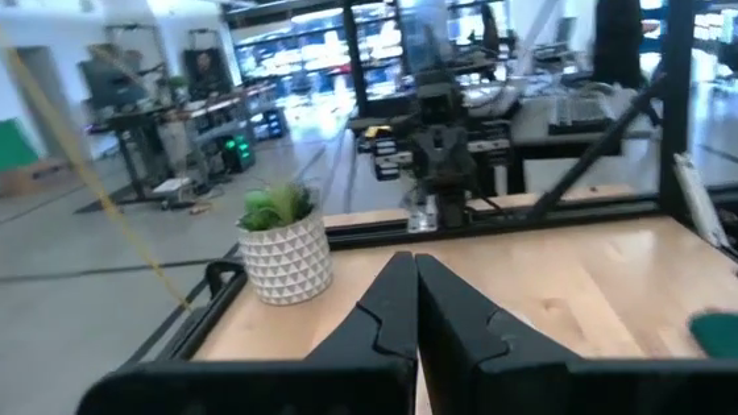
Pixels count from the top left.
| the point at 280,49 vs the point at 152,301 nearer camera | point at 152,301 |
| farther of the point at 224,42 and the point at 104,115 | point at 224,42 |
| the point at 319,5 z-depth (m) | 4.60 |
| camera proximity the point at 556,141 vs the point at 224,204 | point at 556,141 |
